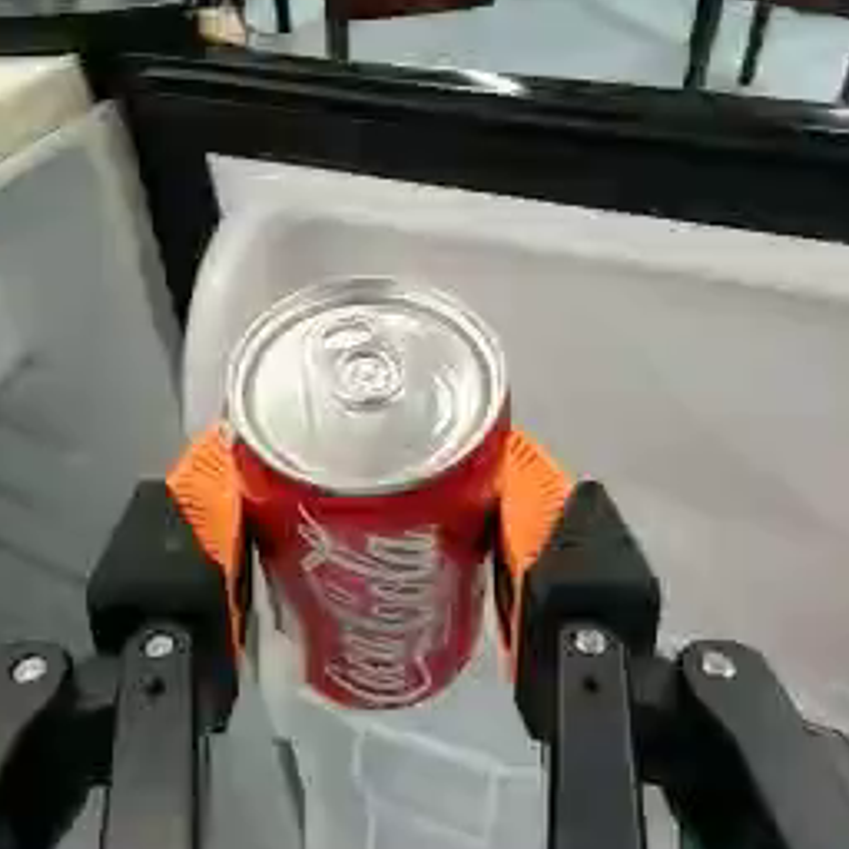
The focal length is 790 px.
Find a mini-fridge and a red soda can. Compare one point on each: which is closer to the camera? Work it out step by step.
Mini-fridge: pixel (754, 276), depth ≈ 22.1 cm
Red soda can: pixel (369, 383), depth ≈ 16.0 cm
Compare the depths: 16.0 < 22.1
Answer: red soda can
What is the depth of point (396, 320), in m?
0.175
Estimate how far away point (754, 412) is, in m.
0.244
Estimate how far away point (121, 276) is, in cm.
31.8
